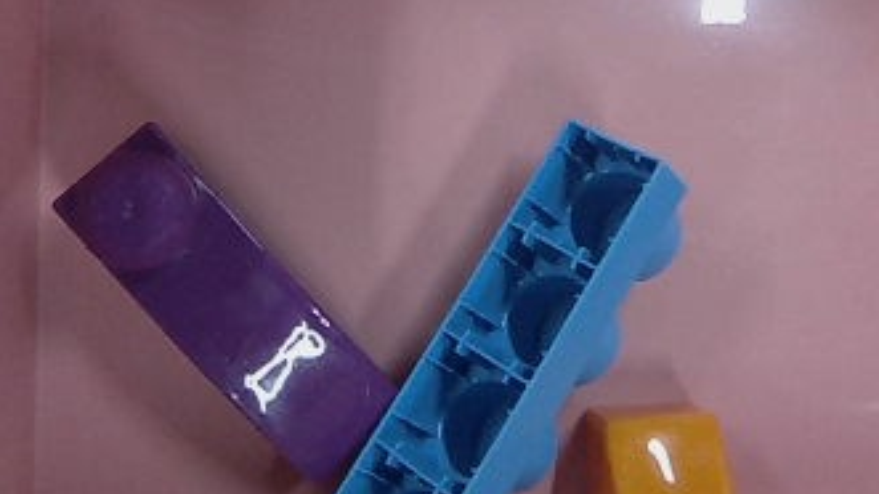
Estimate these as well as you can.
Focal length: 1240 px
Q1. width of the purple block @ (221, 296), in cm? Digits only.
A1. 3.1

